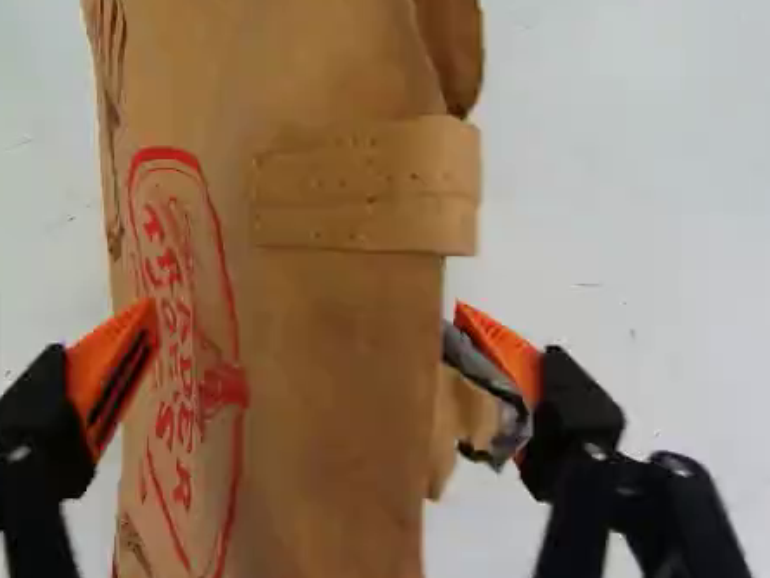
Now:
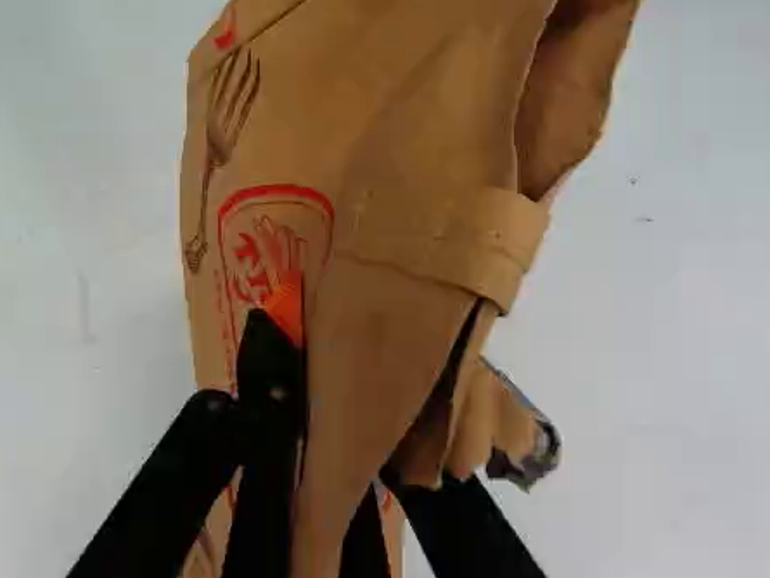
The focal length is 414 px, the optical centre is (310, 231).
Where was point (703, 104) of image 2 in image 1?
out of view
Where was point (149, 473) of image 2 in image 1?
on the gripper
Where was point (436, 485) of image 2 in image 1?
on the gripper
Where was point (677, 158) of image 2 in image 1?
out of view
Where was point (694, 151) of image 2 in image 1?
out of view
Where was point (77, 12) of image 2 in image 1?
out of view
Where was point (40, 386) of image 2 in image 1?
out of view
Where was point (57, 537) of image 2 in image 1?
out of view
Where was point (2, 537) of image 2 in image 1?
out of view
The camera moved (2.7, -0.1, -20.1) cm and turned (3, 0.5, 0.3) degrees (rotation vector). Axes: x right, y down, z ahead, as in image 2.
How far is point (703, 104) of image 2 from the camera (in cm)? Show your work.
In image 1: out of view, so can't triangulate
Depth by eye ≈ 66.3 cm
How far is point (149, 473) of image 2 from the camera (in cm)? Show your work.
In image 1: it moves with the camera, so can't triangulate
Depth by eye ≈ 10.4 cm
